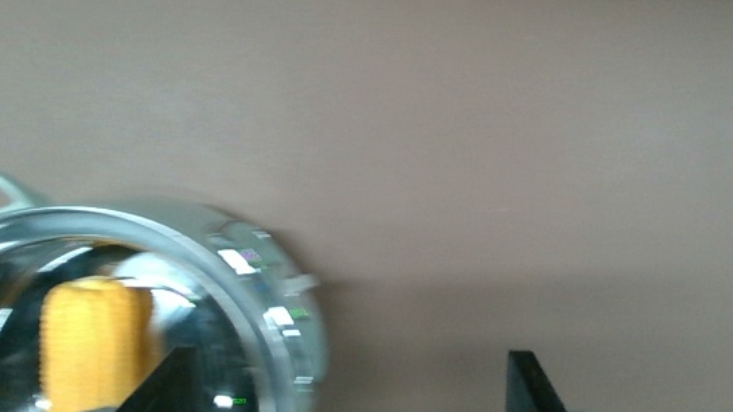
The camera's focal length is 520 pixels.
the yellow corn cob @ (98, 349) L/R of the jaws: left
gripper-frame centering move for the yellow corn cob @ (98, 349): 15.4 cm to the left and 5.4 cm down
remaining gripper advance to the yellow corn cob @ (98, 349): 12.3 cm
